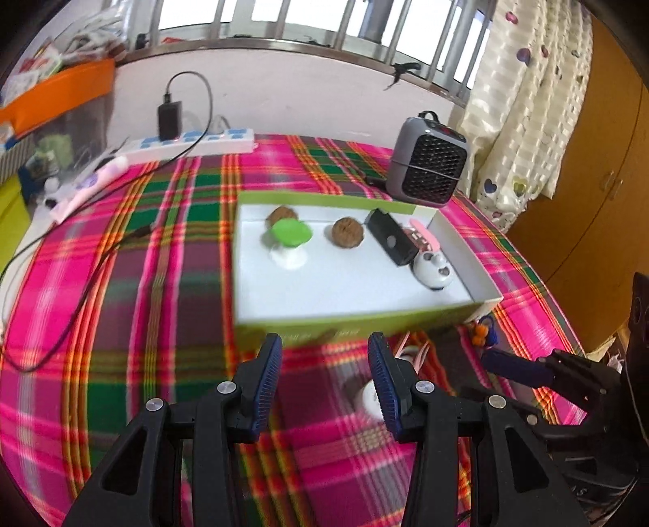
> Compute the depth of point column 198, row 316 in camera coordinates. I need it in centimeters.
16.4 cm
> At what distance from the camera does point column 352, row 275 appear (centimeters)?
22.4 cm
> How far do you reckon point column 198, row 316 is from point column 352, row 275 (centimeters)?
13.5 cm
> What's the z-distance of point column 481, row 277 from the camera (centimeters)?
22.7 cm
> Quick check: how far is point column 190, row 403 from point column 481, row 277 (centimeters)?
26.8 cm
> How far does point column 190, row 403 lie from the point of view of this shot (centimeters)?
6.9 cm
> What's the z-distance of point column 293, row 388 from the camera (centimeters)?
14.7 cm
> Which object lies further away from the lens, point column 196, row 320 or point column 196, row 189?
point column 196, row 189
